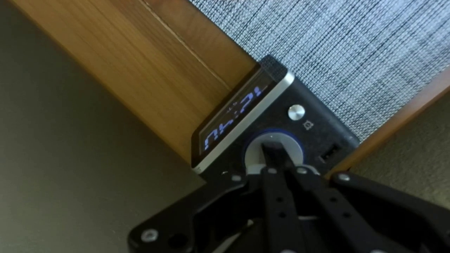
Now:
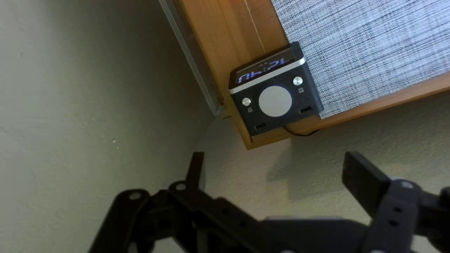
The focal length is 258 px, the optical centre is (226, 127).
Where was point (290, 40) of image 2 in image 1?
[257, 58]
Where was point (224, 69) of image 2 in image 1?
[181, 132]
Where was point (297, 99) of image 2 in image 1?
[309, 142]
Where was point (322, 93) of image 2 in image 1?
[337, 112]
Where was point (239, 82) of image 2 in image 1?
[206, 148]
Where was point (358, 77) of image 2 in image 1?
[381, 69]
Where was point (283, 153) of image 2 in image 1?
hidden
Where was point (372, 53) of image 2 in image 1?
[386, 26]
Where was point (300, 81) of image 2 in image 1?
[301, 111]
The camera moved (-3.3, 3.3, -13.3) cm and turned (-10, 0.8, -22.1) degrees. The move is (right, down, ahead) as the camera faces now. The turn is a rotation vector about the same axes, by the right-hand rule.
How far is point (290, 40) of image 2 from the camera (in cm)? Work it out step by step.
Match in image 1: (257, 58)
Lens distortion: small
Corrected for the turn = (257, 58) rotated by (10, -0.8, 22.1) degrees = (289, 26)
Disparity in y = 26 − 40 = -14 px
Pixels from centre = 26 − 127 = -101 px
Depth = (focal length × move down − pixels from centre × move ahead) ÷ disparity = (258 × 3.3 − (-101) × (-13.3)) ÷ (-14) = (851.4 − 1343.3) ÷ (-14) = -491.9 ÷ (-14) = 35.1 cm
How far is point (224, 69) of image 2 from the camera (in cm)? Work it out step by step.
Match in image 1: (181, 132)
Lens distortion: small
Corrected for the turn = (181, 132) rotated by (10, -0.8, 22.1) degrees = (187, 69)
Disparity in x = 187 − 224 = -37 px
Pixels from centre = 187 − 226 = -39 px
Depth = (focal length × move right − pixels from centre × move ahead) ÷ disparity = (258 × (-3.3) − (-39) × (-13.3)) ÷ (-37) = (-851.4 − 518.7) ÷ (-37) = -1370.1 ÷ (-37) = 37.0 cm
